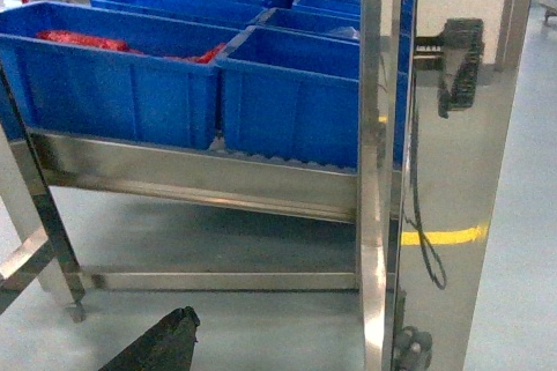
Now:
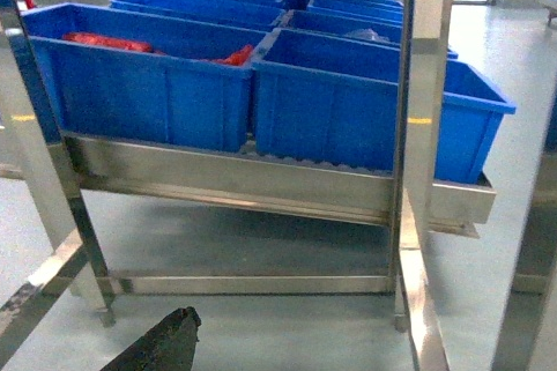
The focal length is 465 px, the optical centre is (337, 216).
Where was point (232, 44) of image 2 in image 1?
[205, 42]
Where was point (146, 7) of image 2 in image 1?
[124, 5]
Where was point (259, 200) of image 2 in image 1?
[228, 197]
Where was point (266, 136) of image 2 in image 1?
[234, 134]
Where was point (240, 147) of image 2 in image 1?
[209, 144]
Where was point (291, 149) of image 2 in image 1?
[259, 147]
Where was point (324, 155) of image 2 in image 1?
[292, 152]
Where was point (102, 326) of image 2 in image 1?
[71, 321]
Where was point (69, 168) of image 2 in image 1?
[35, 165]
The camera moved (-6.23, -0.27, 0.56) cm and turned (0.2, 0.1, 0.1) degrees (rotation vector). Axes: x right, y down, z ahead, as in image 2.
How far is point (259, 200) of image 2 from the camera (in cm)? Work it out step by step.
In image 1: (228, 197)
Lens distortion: small
With the camera's turn undone = (228, 197) rotated by (-0.2, -0.1, -0.1) degrees = (227, 199)
Shift in x = 227 − 259 = -32 px
Pixels from centre = 227 − 337 = -110 px
Depth = (focal length × move right − pixels from centre × move ahead) ÷ shift = (465 × (-6.23) − (-110) × 0.56) ÷ (-32) = (-2896.95 − (-61.6)) ÷ (-32) = -2835.35 ÷ (-32) = 88.6 cm
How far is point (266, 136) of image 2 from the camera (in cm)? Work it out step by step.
In image 1: (234, 134)
Lens distortion: small
With the camera's turn undone = (234, 134) rotated by (-0.2, -0.1, -0.1) degrees = (233, 136)
Shift in x = 233 − 266 = -33 px
Pixels from centre = 233 − 337 = -104 px
Depth = (focal length × move right − pixels from centre × move ahead) ÷ shift = (465 × (-6.23) − (-104) × 0.56) ÷ (-33) = (-2896.95 − (-58.24)) ÷ (-33) = -2838.71 ÷ (-33) = 86.0 cm
